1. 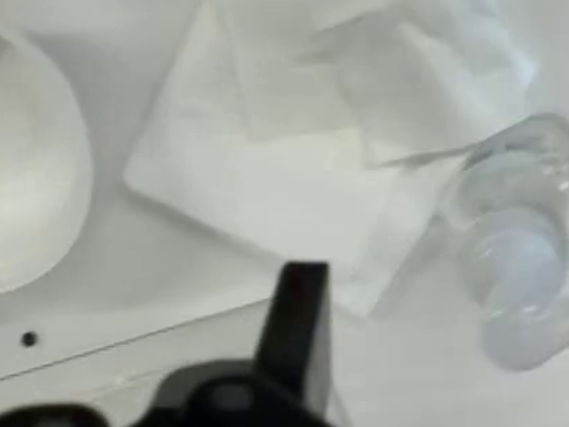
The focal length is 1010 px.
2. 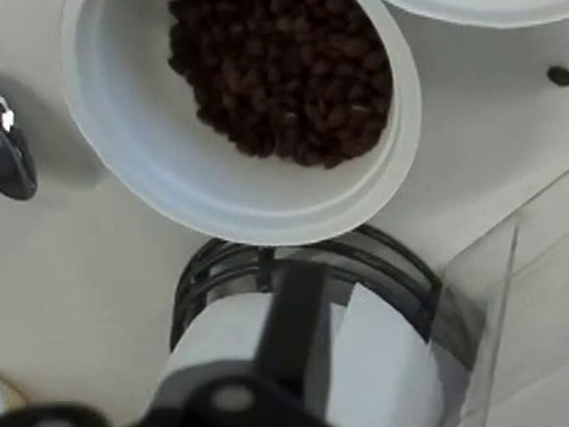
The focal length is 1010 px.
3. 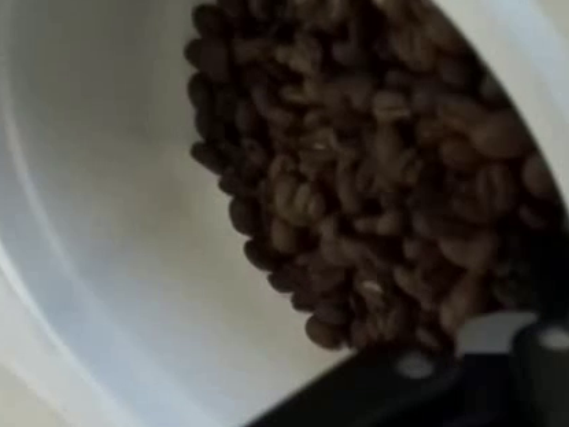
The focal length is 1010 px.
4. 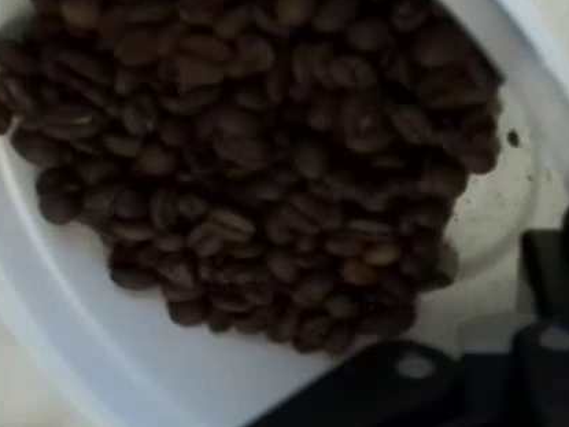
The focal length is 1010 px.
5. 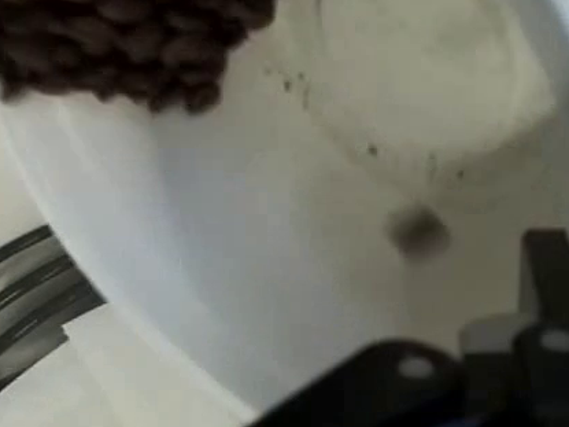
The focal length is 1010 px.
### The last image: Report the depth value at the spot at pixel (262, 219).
About 250 mm.

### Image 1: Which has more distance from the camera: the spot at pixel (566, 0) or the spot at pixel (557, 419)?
The spot at pixel (557, 419).

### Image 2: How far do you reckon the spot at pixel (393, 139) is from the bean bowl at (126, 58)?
About 128 mm.

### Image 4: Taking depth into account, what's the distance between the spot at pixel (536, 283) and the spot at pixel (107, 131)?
About 104 mm.

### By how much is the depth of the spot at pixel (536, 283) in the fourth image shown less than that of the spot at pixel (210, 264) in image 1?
417 mm.

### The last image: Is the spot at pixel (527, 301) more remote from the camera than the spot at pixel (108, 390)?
No.

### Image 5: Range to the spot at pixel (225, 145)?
About 249 mm.

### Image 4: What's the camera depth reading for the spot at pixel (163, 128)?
About 208 mm.

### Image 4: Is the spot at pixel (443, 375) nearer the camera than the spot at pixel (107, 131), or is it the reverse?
The spot at pixel (443, 375).

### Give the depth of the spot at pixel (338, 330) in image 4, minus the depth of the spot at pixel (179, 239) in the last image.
-33 mm.

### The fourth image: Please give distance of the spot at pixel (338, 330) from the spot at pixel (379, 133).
About 52 mm.

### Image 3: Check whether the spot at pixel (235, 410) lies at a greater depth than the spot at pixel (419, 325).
Yes.

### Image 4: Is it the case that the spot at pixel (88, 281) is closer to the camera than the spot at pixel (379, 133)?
No.

